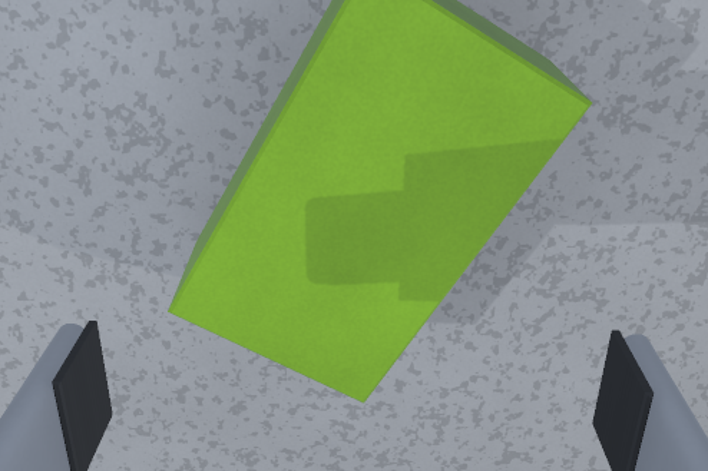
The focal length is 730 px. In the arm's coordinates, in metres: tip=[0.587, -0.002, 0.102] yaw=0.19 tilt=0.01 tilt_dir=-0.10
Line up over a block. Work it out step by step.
Block: pixel (374, 179)
Going straight down, the gripper lands at: (353, 254)
Error right in the picture ≈ 0.003 m
Error up in the picture ≈ 0.017 m
Picture right, in the arm's axes = (cos(yaw), sin(yaw)) = (cos(0.19), sin(0.19)) = (0.982, 0.189)
Picture up, in the arm's axes = (-sin(yaw), cos(yaw)) = (-0.189, 0.982)
Move = error right · picture right + error up · picture up = 0.003 · (0.982, 0.189) + 0.017 · (-0.189, 0.982) = (0.000, 0.017) m
New position = tip + move = (0.587, -0.002) + (0.000, 0.017) = (0.587, 0.015) m
Length of the move = √(0.000² + 0.017²) = 0.017 m
Lined up already (within 0.02 m)? 0.017 < 0.02, so yes
